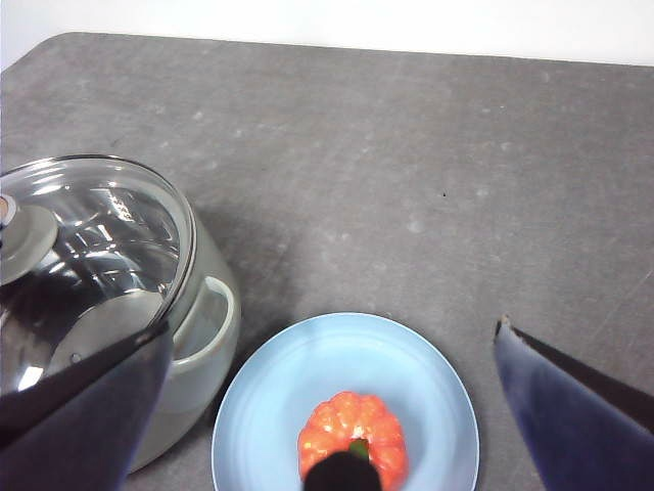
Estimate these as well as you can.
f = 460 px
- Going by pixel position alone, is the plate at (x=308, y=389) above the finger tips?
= no
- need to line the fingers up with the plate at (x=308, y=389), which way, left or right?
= left
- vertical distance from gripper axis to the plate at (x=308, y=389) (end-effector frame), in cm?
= down: 18.6
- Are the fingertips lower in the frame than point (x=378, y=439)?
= no
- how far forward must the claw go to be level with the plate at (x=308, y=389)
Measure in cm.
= 20.7
